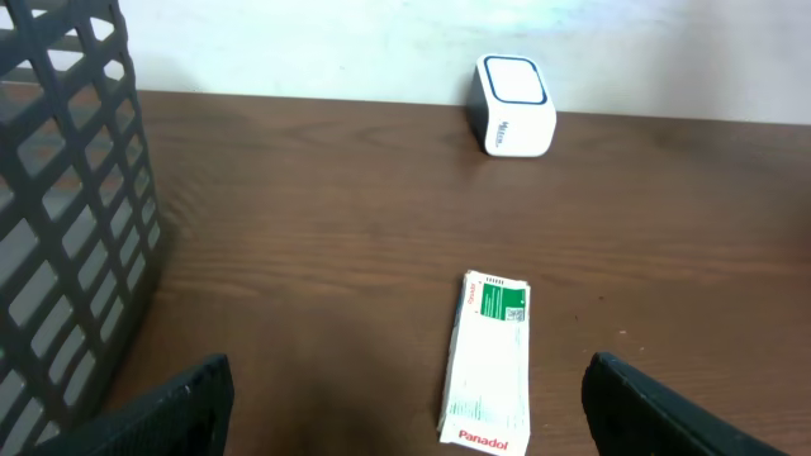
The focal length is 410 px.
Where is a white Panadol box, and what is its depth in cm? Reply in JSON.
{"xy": [485, 404], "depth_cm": 25.5}
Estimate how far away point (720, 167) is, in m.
0.576
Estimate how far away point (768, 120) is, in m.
0.703
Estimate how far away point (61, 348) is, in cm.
18.9
